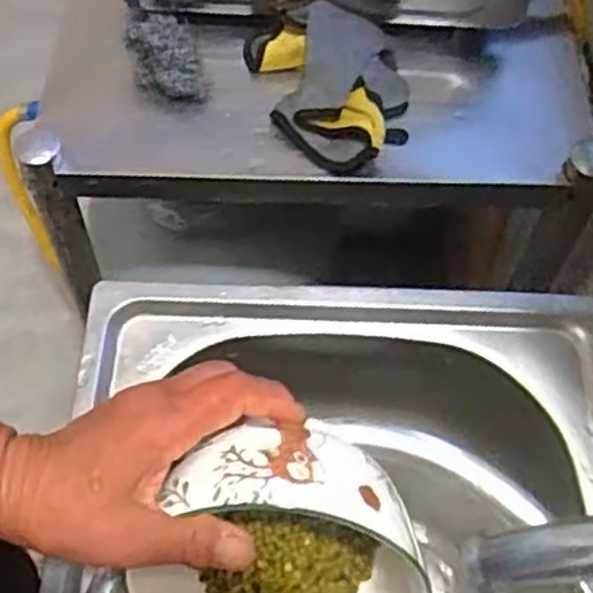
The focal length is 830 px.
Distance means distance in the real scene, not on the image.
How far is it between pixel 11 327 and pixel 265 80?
0.88 metres

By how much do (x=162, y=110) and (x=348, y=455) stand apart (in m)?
0.44

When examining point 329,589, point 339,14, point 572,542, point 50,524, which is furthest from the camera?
point 339,14

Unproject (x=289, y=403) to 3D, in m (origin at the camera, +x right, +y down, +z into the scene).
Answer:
(-0.004, 0.049, 0.397)

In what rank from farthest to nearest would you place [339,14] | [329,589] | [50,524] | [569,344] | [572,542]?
[339,14], [569,344], [329,589], [50,524], [572,542]

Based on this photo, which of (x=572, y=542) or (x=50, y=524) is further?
(x=50, y=524)

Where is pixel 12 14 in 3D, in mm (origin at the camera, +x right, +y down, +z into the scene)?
(-632, -629, 1758)

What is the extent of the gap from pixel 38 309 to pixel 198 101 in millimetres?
833

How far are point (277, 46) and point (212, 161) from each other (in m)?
0.13

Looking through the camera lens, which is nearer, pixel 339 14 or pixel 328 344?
pixel 328 344

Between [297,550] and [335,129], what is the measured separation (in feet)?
1.21

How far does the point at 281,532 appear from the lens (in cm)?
41.7

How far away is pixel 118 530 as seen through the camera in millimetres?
347

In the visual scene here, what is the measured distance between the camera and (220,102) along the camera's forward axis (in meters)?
0.73

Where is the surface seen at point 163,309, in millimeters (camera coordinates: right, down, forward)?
(-99, 9, 616)

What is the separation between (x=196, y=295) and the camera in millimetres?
620

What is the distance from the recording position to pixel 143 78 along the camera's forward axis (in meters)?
0.71

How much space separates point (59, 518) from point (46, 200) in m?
0.39

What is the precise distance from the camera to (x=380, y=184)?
2.231 ft

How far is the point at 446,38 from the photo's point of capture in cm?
76.3

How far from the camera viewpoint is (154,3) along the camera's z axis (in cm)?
72.6

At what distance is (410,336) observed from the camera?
0.62 metres
